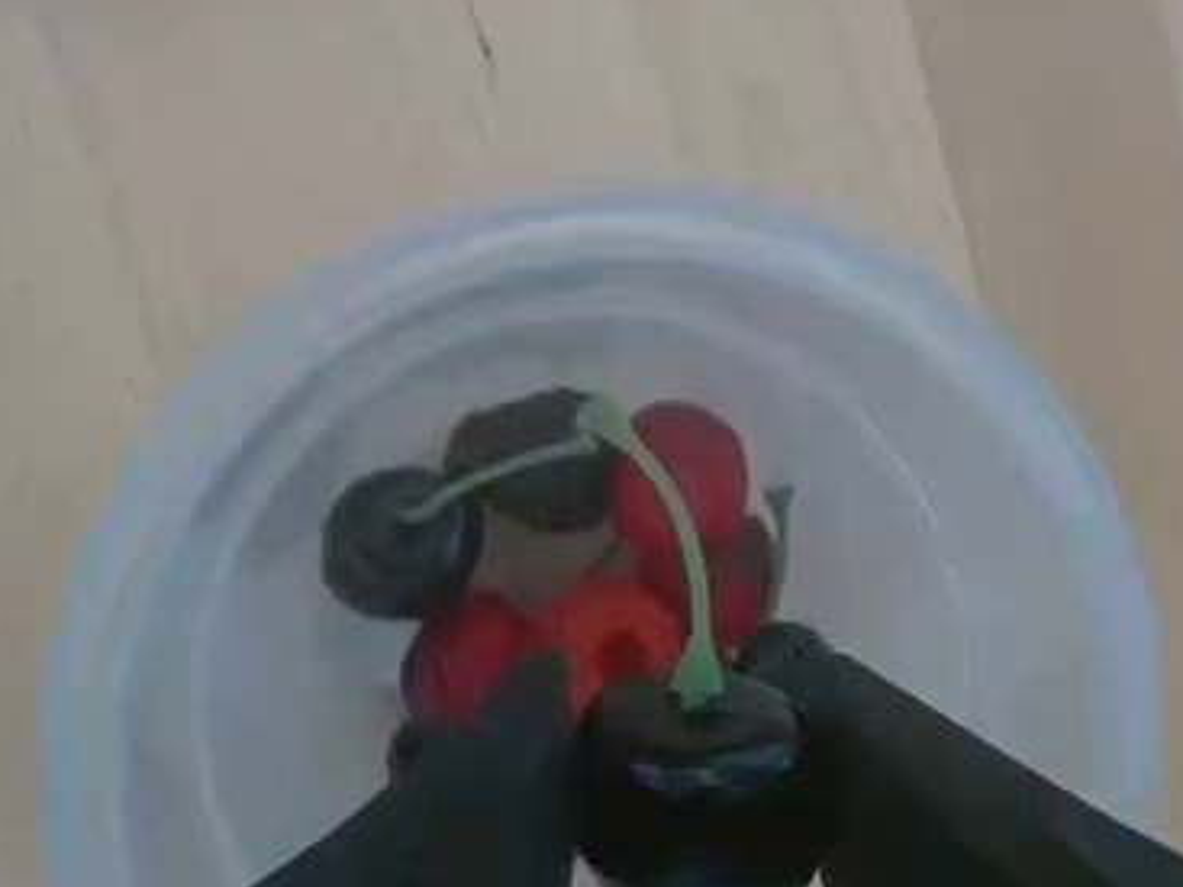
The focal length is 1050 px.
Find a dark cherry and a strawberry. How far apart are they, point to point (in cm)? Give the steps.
Dark cherry: pixel (398, 566), depth ≈ 15.9 cm
Strawberry: pixel (478, 637), depth ≈ 15.9 cm
Difference across the image ≈ 1.6 cm
Depth difference = 15.9 - 15.9 = 0.0 cm
Distance = sqrt(difference across the image^2 + depth difference^2) = sqrt(1.6^2 + 0.0^2) = 1.6 cm
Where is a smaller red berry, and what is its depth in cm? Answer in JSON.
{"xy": [614, 627], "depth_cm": 15.0}
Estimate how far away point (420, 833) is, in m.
0.07
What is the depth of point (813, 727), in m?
0.10
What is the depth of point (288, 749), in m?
0.18
